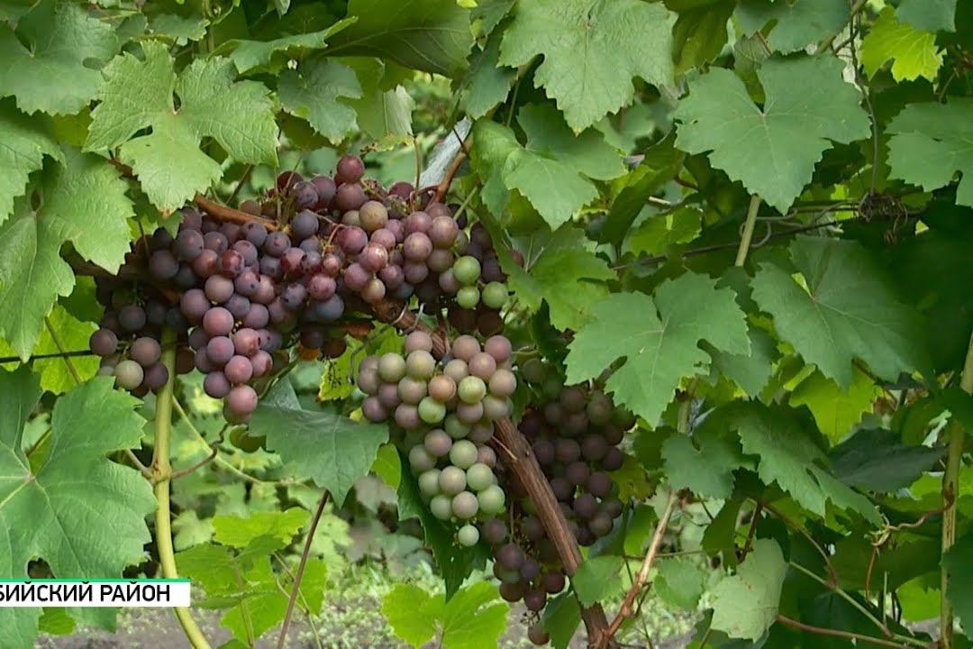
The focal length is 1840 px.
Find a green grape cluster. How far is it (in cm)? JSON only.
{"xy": [445, 422], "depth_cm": 117.1}
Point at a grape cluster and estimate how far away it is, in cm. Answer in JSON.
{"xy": [569, 475], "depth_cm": 125.1}
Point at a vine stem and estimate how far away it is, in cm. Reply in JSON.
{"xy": [164, 492], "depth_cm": 117.0}
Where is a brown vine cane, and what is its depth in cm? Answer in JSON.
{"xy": [522, 473], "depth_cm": 121.8}
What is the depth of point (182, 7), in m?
1.170
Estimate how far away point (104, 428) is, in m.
1.113
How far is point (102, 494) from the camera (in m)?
1.089
